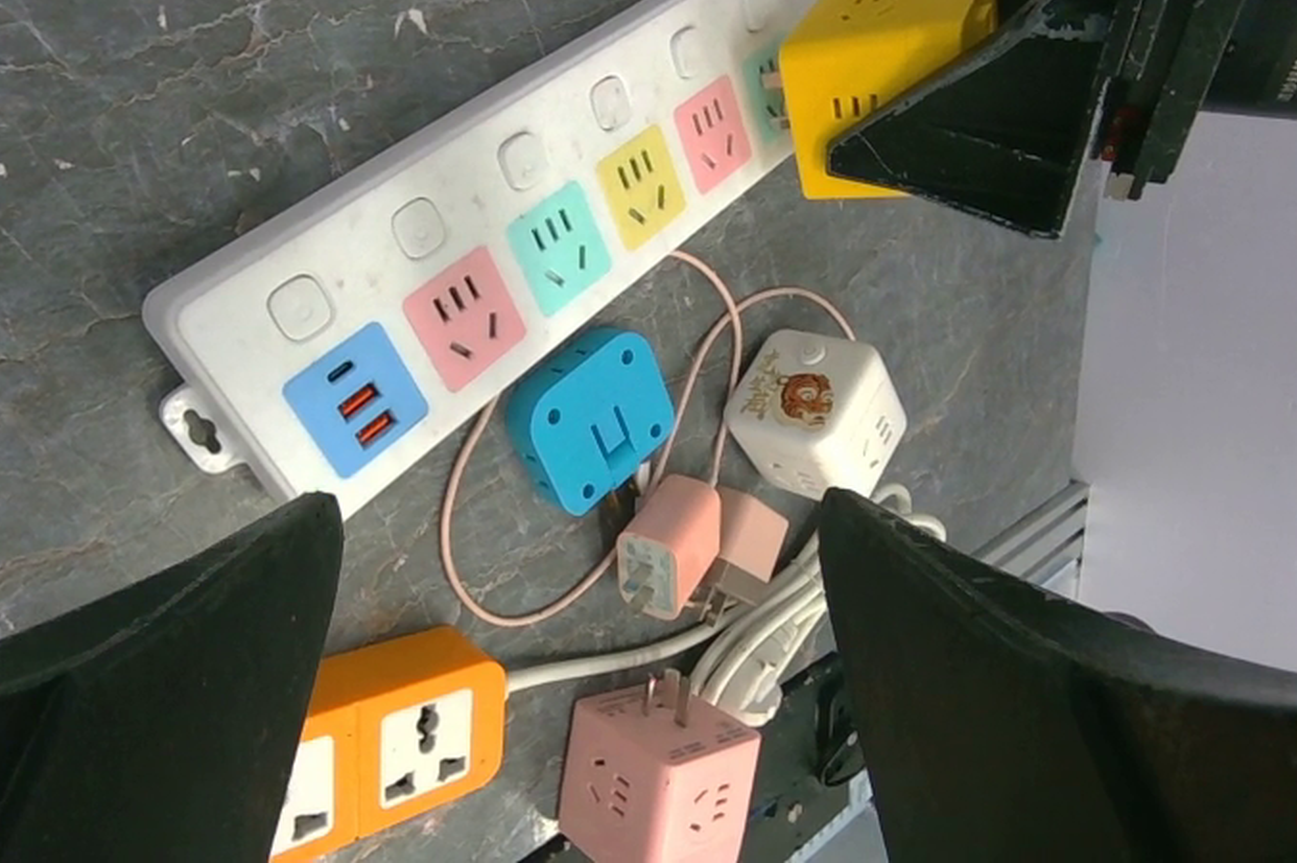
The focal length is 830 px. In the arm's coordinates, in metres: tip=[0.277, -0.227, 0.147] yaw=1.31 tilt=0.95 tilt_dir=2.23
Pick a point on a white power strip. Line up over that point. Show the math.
White power strip: at (350, 326)
Spot straight below the gripper: (330, 420)
Gap right in the picture ≈ 0.007 m
Gap up in the picture ≈ 0.025 m
Picture right, in the arm's axes = (cos(yaw), sin(yaw)) = (cos(1.31), sin(1.31)) = (0.258, 0.966)
Picture up, in the arm's axes = (-sin(yaw), cos(yaw)) = (-0.966, 0.258)
Move = gap right × picture right + gap up × picture up = 0.007 × (0.258, 0.966) + 0.025 × (-0.966, 0.258) = (-0.022, 0.013) m
Goal = tip + move = (0.277, -0.227) + (-0.022, 0.013) = (0.255, -0.214) m
Length of the move = √((-0.022)² + 0.013²) = 0.026 m
Lined up already (within 0.02 m)? 0.026 ≥ 0.02, so no
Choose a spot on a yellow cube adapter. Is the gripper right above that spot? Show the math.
Yellow cube adapter: at (881, 33)
Spot straight below the gripper: (330, 420)
Gap right in the picture ≈ 0.159 m
Gap up in the picture ≈ 0.113 m
Picture right, in the arm's axes = (cos(yaw), sin(yaw)) = (cos(1.31), sin(1.31)) = (0.258, 0.966)
Picture up, in the arm's axes = (-sin(yaw), cos(yaw)) = (-0.966, 0.258)
Move = gap right × picture right + gap up × picture up = 0.159 × (0.258, 0.966) + 0.113 × (-0.966, 0.258) = (-0.068, 0.183) m
Goal = tip + move = (0.277, -0.227) + (-0.068, 0.183) = (0.209, -0.044) m
Length of the move = √((-0.068)² + 0.183²) = 0.195 m
Lined up (within 0.02 m)? 0.195 ≥ 0.02, so no
